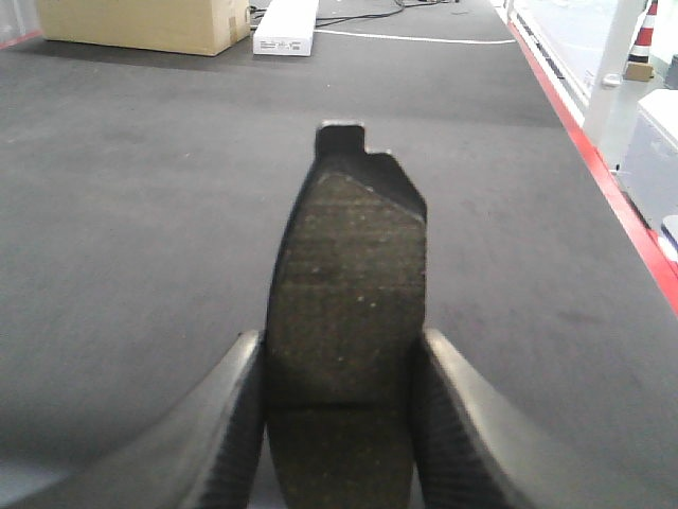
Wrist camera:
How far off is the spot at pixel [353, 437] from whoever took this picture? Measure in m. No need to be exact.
0.13 m.

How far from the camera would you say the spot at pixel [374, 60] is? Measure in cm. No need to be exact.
I'd estimate 124 cm.

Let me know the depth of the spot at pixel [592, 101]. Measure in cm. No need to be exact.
It's about 91 cm away.

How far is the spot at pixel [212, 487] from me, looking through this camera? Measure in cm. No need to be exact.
Roughly 7 cm.

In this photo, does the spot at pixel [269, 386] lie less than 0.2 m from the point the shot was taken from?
Yes

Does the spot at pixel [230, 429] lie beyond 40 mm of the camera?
Yes

